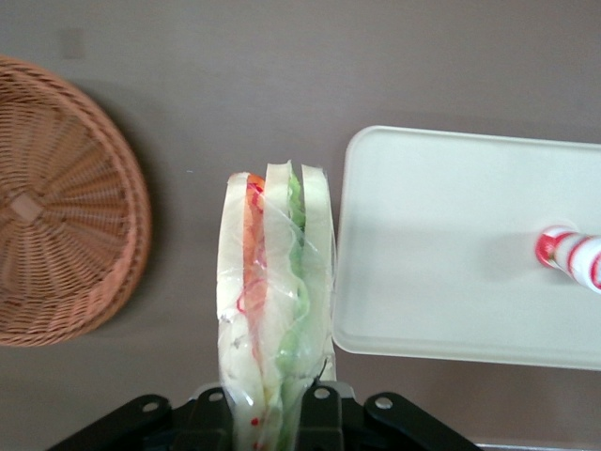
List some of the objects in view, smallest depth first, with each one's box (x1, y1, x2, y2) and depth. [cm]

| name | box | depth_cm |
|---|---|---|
| red and white bottle | [535, 226, 601, 293] | 37.1 |
| brown wicker basket | [0, 55, 150, 346] | 39.8 |
| white tray | [333, 127, 601, 369] | 41.4 |

